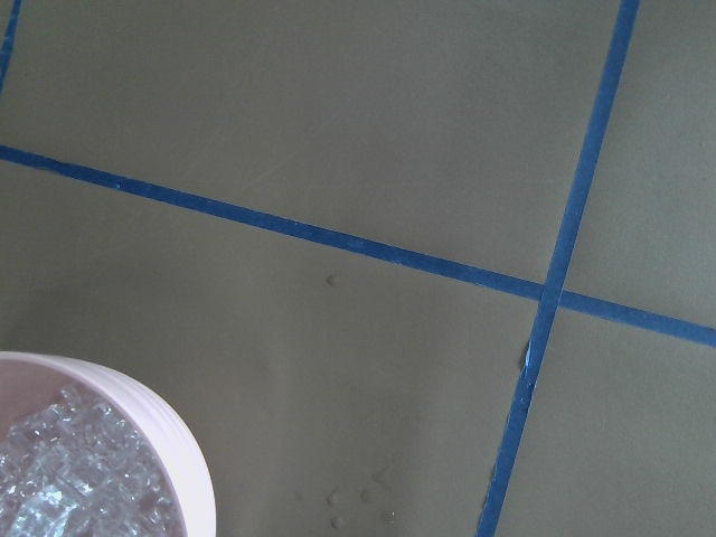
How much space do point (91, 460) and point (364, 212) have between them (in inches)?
8.42

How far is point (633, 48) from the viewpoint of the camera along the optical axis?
304 millimetres

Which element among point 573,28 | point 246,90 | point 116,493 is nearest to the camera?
point 116,493

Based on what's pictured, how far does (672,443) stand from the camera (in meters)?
0.29

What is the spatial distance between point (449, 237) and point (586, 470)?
157 millimetres

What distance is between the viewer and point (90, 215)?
35.3 centimetres

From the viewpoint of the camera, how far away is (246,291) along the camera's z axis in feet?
1.09

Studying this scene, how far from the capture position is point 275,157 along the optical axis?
33.4 centimetres

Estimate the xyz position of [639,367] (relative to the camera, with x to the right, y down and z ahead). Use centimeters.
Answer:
(16.1, 5.8, 29.7)

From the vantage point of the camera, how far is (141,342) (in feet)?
1.13

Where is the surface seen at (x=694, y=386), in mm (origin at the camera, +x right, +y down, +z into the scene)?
(190, 68, 293)

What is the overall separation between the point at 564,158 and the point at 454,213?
0.234 feet

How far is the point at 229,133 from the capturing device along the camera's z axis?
339mm

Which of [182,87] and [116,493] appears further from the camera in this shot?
[182,87]

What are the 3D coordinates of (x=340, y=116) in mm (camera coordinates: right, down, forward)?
(-12, -95, 328)

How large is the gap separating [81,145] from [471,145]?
10.36 inches

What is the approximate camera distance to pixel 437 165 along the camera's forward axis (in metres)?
0.32

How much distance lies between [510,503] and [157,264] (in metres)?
0.27

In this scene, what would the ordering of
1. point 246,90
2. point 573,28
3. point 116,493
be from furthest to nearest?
point 246,90
point 573,28
point 116,493

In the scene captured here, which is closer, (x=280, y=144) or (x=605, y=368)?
(x=605, y=368)

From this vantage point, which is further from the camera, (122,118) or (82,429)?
(122,118)

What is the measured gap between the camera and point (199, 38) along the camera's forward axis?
0.34 metres

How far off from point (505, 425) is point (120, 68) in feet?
1.12
